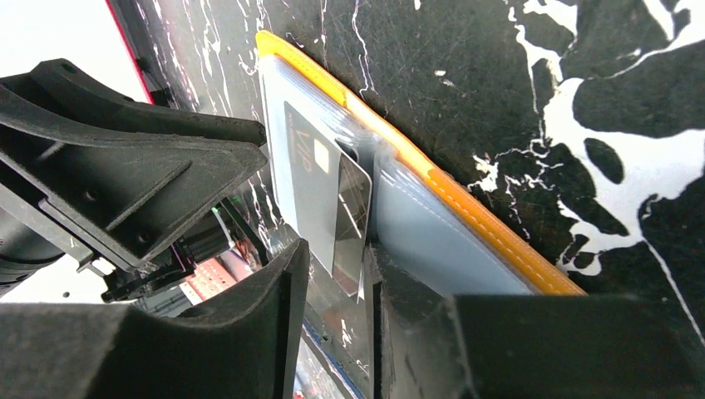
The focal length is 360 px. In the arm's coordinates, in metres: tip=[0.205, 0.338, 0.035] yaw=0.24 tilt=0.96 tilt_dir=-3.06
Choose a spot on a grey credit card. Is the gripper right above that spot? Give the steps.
Grey credit card: pixel (331, 182)
Where the gripper would land: (348, 237)
Gap right in the picture ~ -0.012 m
Gap up in the picture ~ 0.022 m
Picture right, in the arm's axes = (cos(yaw), sin(yaw)) = (cos(0.24), sin(0.24)) = (0.971, 0.238)
Picture up, in the arm's axes = (-sin(yaw), cos(yaw)) = (-0.238, 0.971)
Move = gap right * picture right + gap up * picture up = -0.012 * (0.971, 0.238) + 0.022 * (-0.238, 0.971) = (-0.017, 0.019) m
New position = tip + move = (0.205, 0.338) + (-0.017, 0.019) = (0.188, 0.357) m
Length of the move = sqrt((-0.017)**2 + 0.019**2) = 0.025 m
Lined up (within 0.02 m)? 0.025 >= 0.02, so no
